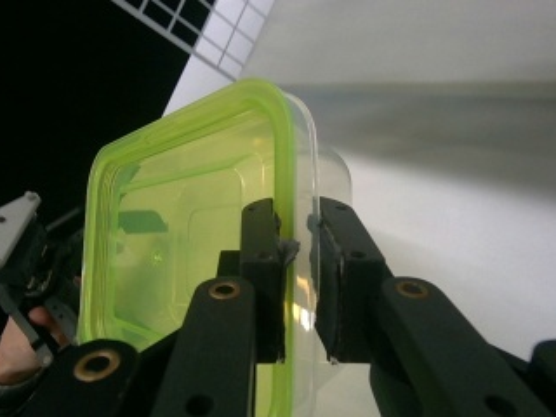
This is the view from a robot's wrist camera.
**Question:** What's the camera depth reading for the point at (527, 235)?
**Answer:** 15.2 centimeters

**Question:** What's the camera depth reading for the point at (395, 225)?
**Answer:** 19.6 centimeters

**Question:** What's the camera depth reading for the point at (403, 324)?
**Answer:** 6.3 centimeters

